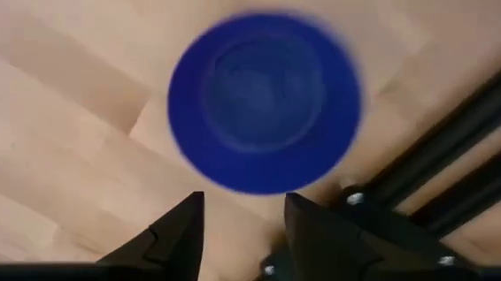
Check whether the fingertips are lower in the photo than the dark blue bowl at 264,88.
Yes.
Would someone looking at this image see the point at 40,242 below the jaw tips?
Yes.
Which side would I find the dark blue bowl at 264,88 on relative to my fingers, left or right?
Right, judging by the image.
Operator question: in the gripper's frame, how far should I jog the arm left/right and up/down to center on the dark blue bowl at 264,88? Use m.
Go 0.021 meters right and 0.030 meters up.
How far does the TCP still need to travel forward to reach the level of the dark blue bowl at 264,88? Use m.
Still 0.118 meters.
